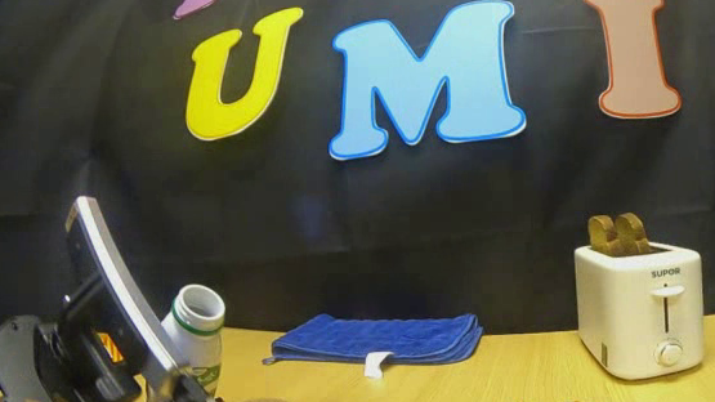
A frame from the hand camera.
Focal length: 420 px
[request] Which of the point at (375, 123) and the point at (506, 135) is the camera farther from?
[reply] the point at (375, 123)
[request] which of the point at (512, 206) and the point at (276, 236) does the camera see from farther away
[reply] the point at (276, 236)
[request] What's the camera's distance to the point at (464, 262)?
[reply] 69.3 centimetres
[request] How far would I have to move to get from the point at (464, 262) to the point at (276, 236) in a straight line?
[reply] 39.9 centimetres
